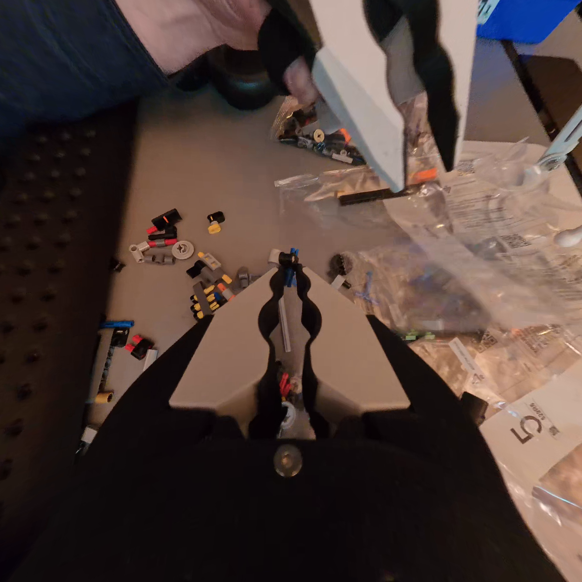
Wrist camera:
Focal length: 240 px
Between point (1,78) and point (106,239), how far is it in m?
0.13 m or so.
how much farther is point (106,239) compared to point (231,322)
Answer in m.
Roughly 0.12 m.
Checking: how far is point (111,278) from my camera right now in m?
Roughly 0.21 m.
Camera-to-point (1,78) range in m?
0.18 m.
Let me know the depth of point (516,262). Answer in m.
About 0.22 m.
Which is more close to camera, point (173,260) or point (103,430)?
Point (103,430), by the look of it.
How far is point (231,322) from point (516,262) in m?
Approximately 0.26 m.
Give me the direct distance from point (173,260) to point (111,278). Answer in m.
0.05 m or so.
